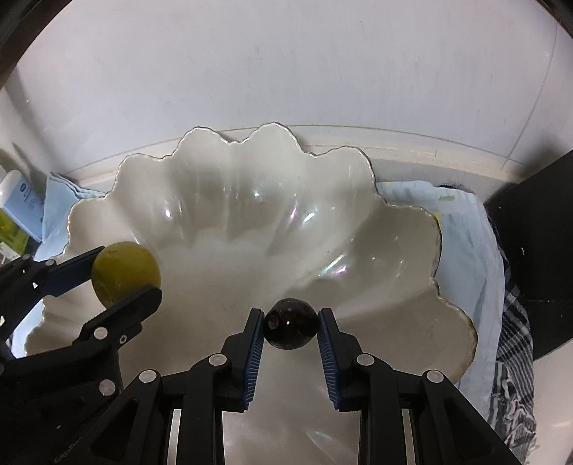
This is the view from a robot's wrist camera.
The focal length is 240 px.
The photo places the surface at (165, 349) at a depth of 13.8 centimeters.
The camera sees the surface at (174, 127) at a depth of 18.0 centimeters.
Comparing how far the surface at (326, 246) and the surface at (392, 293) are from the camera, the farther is the surface at (326, 246).
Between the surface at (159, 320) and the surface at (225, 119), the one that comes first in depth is the surface at (159, 320).
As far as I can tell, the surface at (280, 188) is 16.6 centimeters from the camera.
